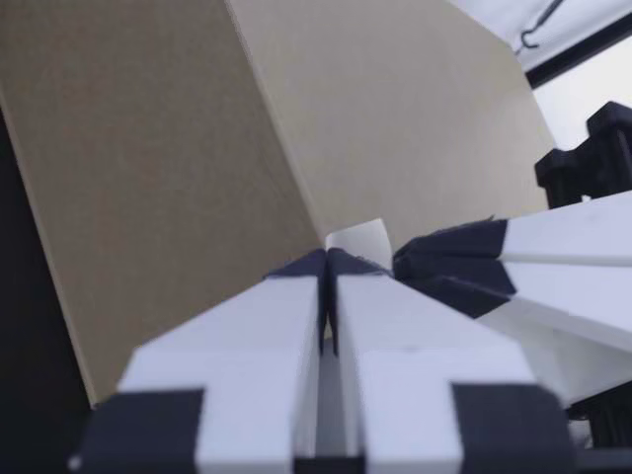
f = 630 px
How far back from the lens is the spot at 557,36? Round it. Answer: It's 63 cm away.
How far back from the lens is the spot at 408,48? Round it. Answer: It's 31 cm away.
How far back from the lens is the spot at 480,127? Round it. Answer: It's 35 cm away.
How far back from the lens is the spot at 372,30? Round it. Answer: It's 28 cm away.
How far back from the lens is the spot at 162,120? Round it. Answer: It's 21 cm away.
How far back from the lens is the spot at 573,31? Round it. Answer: It's 63 cm away.
